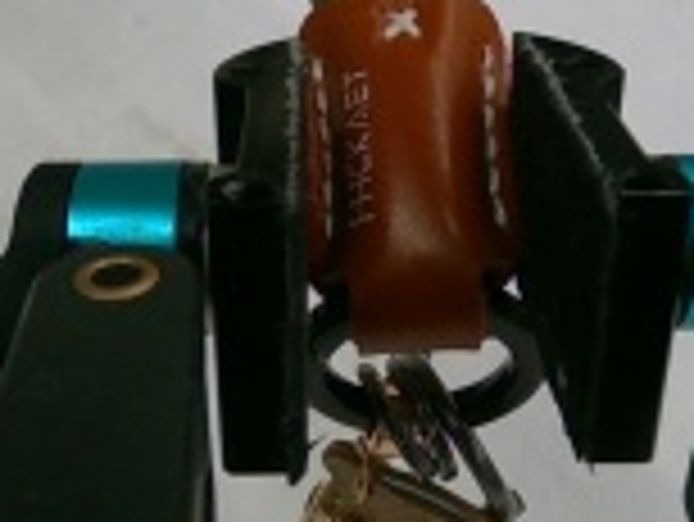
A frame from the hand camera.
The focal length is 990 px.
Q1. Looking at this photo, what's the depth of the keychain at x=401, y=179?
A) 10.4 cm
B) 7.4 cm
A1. A

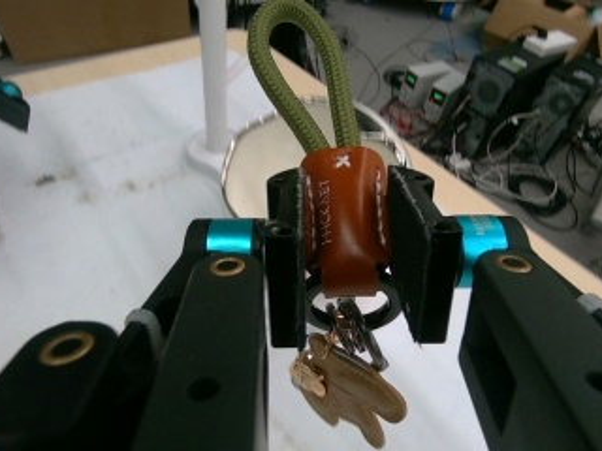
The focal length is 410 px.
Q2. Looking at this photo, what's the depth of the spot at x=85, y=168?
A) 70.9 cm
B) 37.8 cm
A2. B

